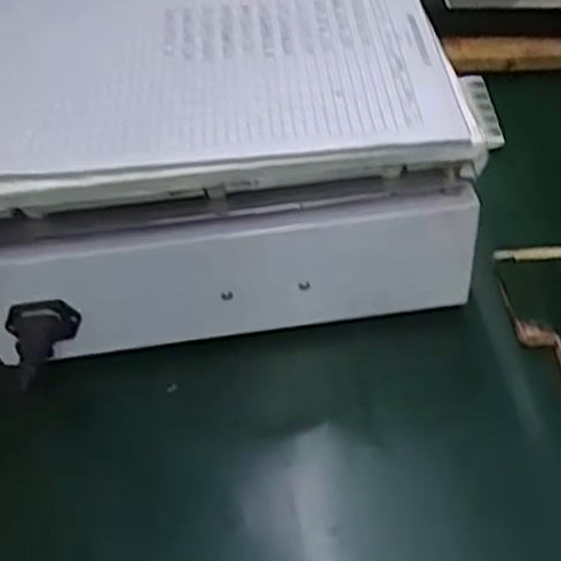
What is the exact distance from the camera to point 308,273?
0.51 metres

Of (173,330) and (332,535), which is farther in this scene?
(173,330)

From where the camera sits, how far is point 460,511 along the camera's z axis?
17.54 inches

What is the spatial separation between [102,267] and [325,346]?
0.496 ft

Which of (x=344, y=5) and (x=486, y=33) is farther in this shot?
(x=486, y=33)

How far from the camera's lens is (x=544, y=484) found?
447mm

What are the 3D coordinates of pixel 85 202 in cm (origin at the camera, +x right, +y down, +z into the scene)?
(-10.4, -4.2, 44.8)

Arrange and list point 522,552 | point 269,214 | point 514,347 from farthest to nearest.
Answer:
1. point 514,347
2. point 269,214
3. point 522,552

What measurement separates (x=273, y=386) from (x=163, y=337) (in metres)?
0.08

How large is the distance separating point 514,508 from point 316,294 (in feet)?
0.58

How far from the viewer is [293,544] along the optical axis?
1.469 feet

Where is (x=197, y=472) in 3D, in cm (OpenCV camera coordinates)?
(-5.0, 11.6, 49.4)

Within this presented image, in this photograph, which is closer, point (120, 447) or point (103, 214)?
point (103, 214)

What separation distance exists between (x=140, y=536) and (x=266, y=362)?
132 millimetres

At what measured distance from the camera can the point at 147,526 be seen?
0.48 m

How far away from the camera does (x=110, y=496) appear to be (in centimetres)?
49.6

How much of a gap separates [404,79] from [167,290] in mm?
191

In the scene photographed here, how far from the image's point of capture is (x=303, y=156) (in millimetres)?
443

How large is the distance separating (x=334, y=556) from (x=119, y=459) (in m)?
0.15

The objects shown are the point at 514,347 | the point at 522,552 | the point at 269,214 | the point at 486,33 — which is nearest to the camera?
the point at 522,552

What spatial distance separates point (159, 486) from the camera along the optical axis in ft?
1.62

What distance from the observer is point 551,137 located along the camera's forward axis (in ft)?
2.21

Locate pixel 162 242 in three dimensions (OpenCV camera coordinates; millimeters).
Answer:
(-68, -22, 479)
